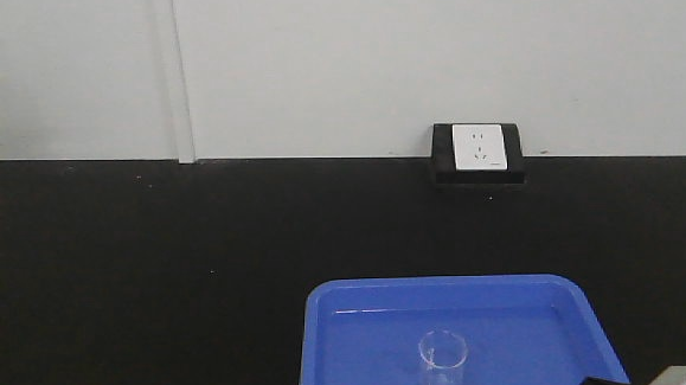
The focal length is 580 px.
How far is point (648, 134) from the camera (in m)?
1.046
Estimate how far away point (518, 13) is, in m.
0.944
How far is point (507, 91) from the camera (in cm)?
99.8
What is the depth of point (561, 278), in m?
0.729
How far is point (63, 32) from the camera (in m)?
0.948
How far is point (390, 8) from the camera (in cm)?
93.8
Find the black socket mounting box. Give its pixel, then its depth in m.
(463, 154), 0.969 m
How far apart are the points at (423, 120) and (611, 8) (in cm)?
36.0
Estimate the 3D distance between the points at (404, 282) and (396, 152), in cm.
36.3
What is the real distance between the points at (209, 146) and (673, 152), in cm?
83.6
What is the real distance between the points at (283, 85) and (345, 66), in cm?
11.1
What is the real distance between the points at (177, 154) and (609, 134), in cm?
77.8
